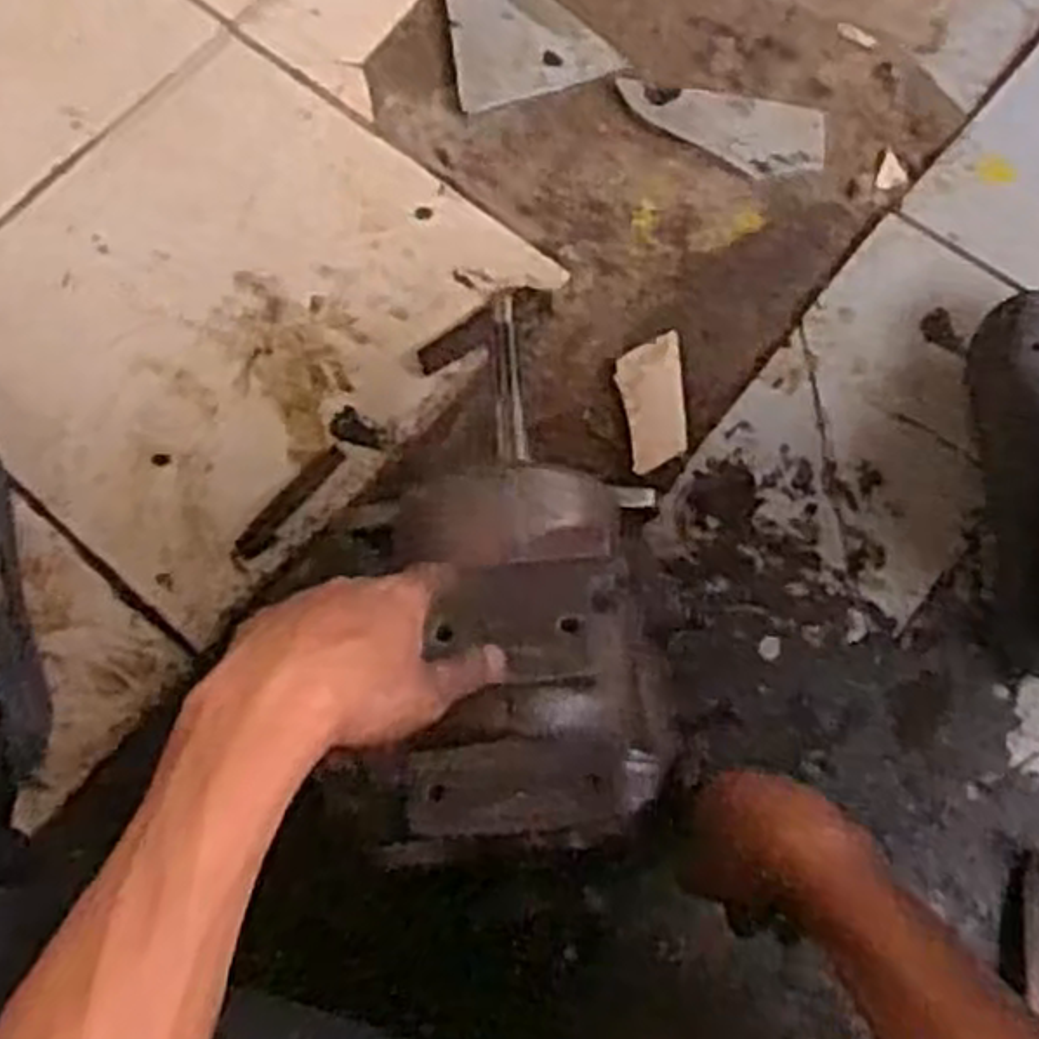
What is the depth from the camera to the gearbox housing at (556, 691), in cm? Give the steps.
Edge pixels: (523, 464), (523, 845)
Real span across the view ≈ 20.5 cm
Apparent span = 845 - 464 = 381 px
Focal length ≈ 1260 px
Distance = focal length × real span / apparent span = 1260 × 20.5 / 381 = 67.8 cm
